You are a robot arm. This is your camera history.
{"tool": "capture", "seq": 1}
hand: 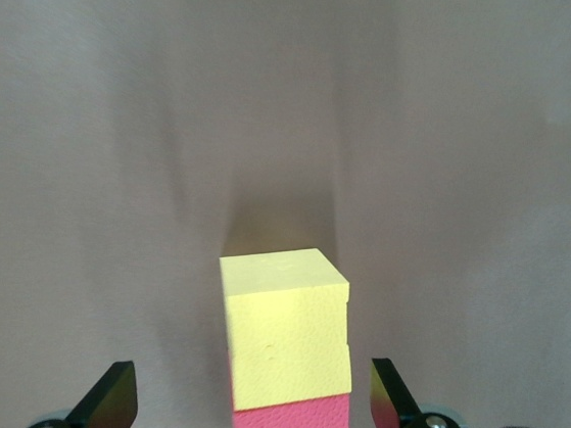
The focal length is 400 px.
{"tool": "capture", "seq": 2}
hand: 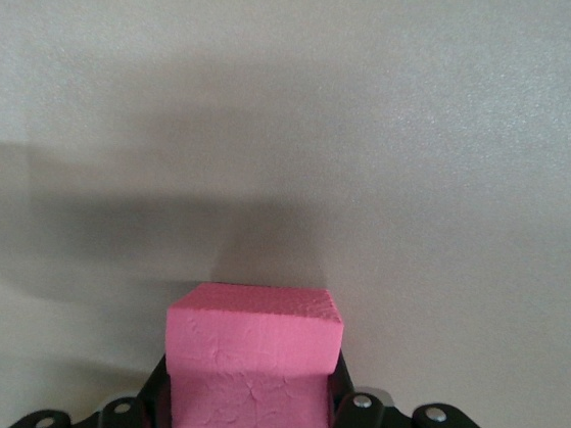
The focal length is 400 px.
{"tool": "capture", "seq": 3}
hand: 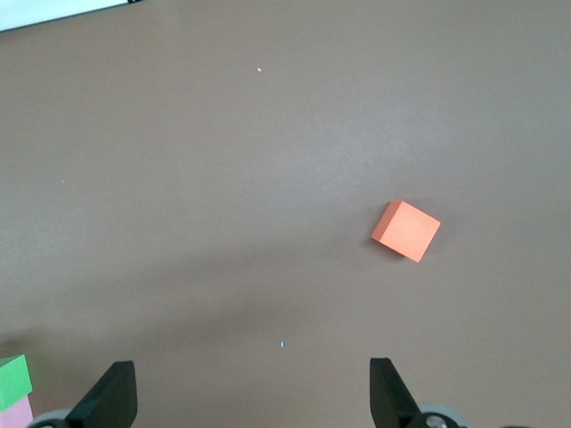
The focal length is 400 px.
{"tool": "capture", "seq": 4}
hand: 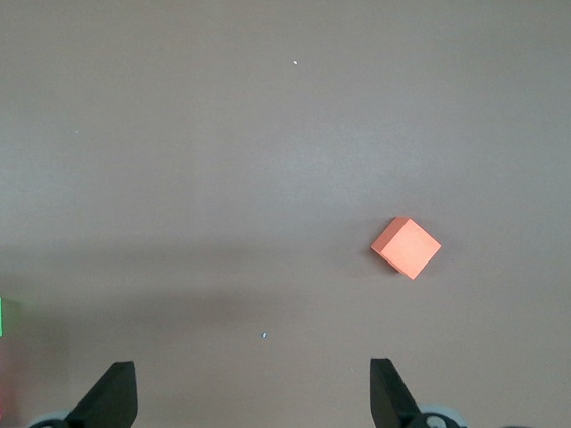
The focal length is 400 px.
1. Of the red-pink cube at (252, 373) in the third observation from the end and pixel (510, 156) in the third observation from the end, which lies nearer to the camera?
Comparing how far the red-pink cube at (252, 373) in the third observation from the end and pixel (510, 156) in the third observation from the end are from the camera, the nearer is the red-pink cube at (252, 373) in the third observation from the end.
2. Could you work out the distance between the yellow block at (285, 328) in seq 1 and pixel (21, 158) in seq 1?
The yellow block at (285, 328) in seq 1 and pixel (21, 158) in seq 1 sit about 16.1 cm from each other.
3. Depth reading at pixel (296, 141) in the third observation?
The depth of pixel (296, 141) in the third observation is 57.9 cm.
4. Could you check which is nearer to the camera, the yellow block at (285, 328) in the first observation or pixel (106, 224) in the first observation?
Between the yellow block at (285, 328) in the first observation and pixel (106, 224) in the first observation, the lens is nearest to the yellow block at (285, 328) in the first observation.
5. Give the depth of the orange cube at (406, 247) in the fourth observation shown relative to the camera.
From the lens, the orange cube at (406, 247) in the fourth observation shown is about 53.3 cm away.
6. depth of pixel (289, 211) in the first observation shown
Relative to the camera, pixel (289, 211) in the first observation shown sits at a depth of 23.7 cm.
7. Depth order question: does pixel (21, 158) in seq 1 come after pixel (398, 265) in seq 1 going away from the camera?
no
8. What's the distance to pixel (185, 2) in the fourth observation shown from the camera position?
The distance from the camera to pixel (185, 2) in the fourth observation shown is 57.4 cm.
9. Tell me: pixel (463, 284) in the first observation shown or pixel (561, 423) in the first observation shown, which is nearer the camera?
Looking at pixel (463, 284) in the first observation shown and pixel (561, 423) in the first observation shown, what sits nearer the lens is pixel (463, 284) in the first observation shown.
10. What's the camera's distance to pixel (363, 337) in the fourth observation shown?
Pixel (363, 337) in the fourth observation shown has a depth from the camera of 59.6 cm.
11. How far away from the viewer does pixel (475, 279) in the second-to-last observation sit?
Pixel (475, 279) in the second-to-last observation is at a depth of 58.1 cm.
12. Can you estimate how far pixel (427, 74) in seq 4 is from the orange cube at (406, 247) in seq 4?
The direct distance between the orange cube at (406, 247) in seq 4 and pixel (427, 74) in seq 4 works out to 26.0 cm.
